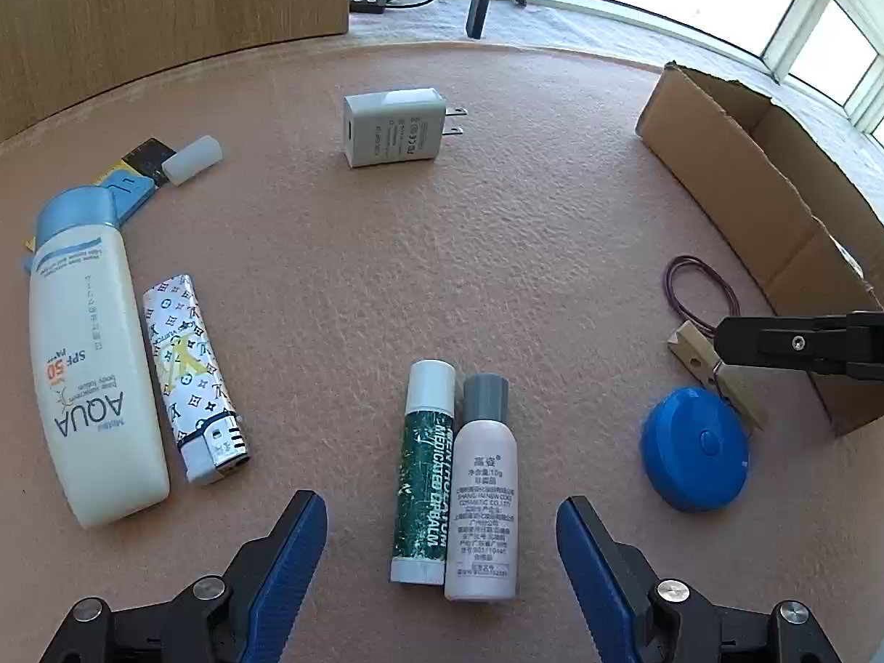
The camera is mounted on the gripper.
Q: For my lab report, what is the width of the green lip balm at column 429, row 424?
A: 1.5cm
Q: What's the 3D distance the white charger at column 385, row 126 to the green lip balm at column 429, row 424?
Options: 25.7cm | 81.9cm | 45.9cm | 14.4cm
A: 14.4cm
